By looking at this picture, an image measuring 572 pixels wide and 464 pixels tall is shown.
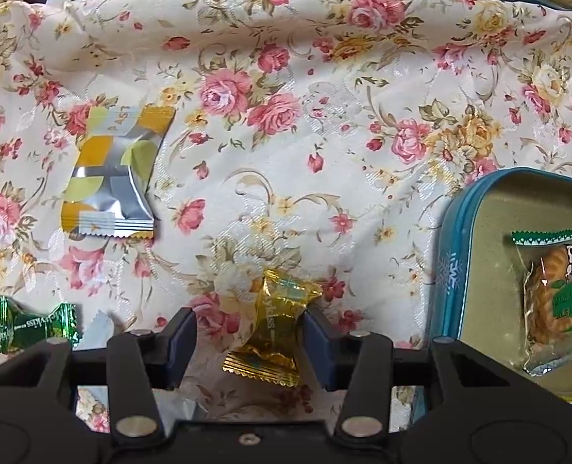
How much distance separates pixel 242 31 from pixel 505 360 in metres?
0.216

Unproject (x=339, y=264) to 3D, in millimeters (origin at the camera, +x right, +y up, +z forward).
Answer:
(26, -16, 182)

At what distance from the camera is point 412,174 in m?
0.188

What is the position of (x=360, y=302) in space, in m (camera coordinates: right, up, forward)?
(0.036, -0.033, 0.180)

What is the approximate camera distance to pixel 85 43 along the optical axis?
159 millimetres

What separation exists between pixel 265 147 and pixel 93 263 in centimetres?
10.6

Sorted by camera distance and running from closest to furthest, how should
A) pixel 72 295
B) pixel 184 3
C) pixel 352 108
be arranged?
pixel 184 3, pixel 72 295, pixel 352 108

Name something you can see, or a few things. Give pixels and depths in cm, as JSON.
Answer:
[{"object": "green-wrapped candy", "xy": [36, 327], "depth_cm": 16.3}, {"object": "gold-wrapped candy", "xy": [276, 328], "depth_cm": 16.0}, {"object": "wrapped biscuit", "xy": [557, 297], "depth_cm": 16.1}, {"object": "floral cloth", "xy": [294, 133], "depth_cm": 19.1}, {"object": "teal tin", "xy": [464, 246], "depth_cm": 15.3}]

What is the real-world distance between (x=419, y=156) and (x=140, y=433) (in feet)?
0.591

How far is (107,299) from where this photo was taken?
0.174 meters

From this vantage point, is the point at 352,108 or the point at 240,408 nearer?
the point at 240,408

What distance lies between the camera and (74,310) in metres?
0.168

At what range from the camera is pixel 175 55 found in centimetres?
18.3

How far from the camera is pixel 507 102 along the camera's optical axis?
7.89 inches

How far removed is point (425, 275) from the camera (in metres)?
0.182

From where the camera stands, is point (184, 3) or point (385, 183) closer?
point (184, 3)

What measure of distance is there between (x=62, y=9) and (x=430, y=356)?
21.8 cm

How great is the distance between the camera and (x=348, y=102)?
0.196 meters
